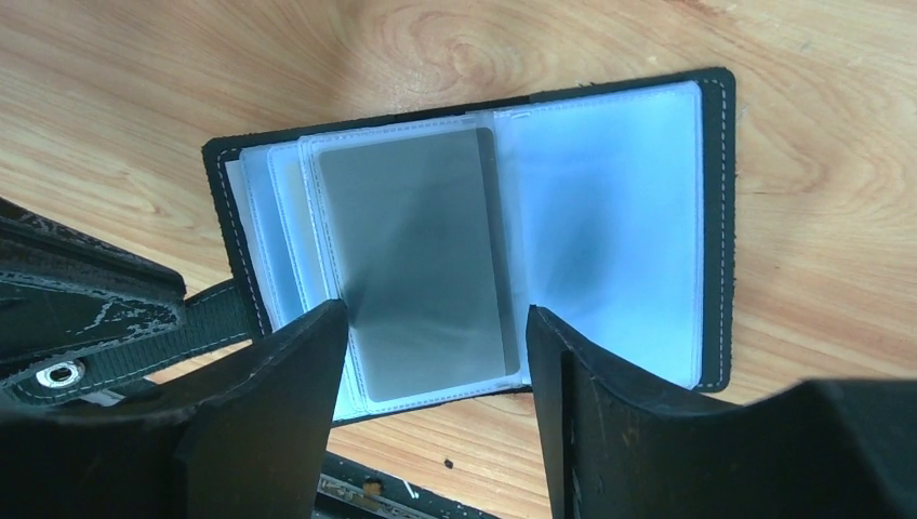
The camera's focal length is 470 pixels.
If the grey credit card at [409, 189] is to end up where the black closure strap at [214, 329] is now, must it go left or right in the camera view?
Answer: Left.
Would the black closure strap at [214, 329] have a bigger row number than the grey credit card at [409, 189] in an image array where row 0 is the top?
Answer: Yes.
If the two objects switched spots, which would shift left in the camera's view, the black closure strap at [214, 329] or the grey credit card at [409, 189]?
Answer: The grey credit card.
